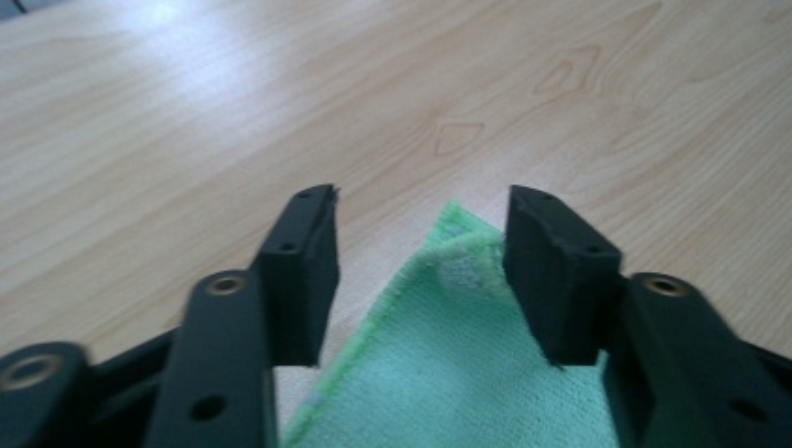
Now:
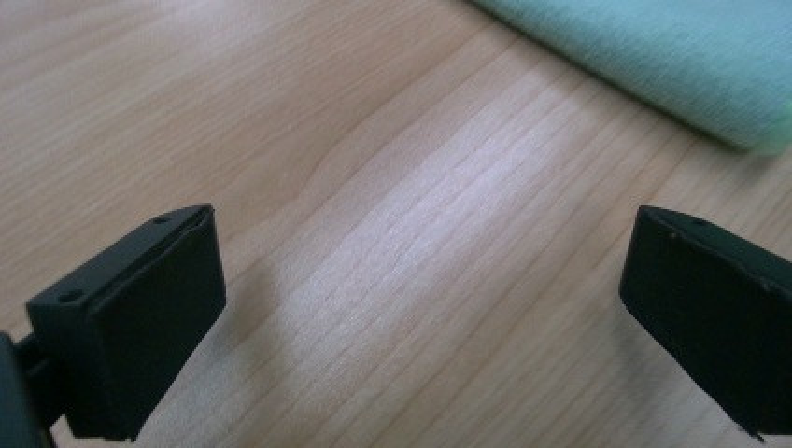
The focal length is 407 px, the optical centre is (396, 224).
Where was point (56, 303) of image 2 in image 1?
on the gripper
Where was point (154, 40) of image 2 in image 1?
out of view
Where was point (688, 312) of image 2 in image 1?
on the gripper
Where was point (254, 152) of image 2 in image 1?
out of view
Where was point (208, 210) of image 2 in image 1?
on the gripper
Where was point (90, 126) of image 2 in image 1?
out of view
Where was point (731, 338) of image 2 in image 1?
on the gripper
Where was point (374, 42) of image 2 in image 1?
out of view
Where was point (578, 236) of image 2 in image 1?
out of view
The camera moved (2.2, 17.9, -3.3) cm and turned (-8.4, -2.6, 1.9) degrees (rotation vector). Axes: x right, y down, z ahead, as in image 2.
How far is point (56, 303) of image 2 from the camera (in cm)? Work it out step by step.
Match in image 1: it moves with the camera, so can't triangulate
Depth by eye ~ 5.3 cm
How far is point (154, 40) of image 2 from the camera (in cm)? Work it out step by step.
Match in image 1: out of view, so can't triangulate
Depth by eye ~ 13.8 cm
